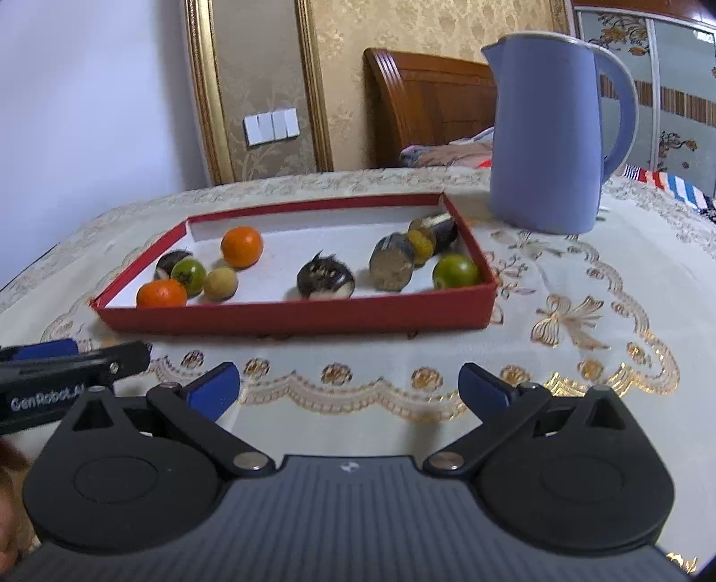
Kindly provide the distance between the surface at [579, 72] and the surface at [594, 403]. No need to be exact. -> 36 centimetres
From the camera's point of view, is the surface at [594, 403] or the surface at [504, 293] farther away? -> the surface at [504, 293]
If I'm looking through this camera, how far away is the surface at [234, 159]? No need to be exact. -> 90 centimetres
Need depth of the surface at [442, 86] from the camera. No need to be exact. -> 118 centimetres
hey which is further back, the surface at [579, 72] or the surface at [205, 165] -> the surface at [205, 165]
How far is it from the surface at [442, 86] over to the surface at [388, 25]? No need to be exact. -> 34 centimetres
Give me the depth of the surface at [388, 25]. No need to be exact. -> 102 centimetres
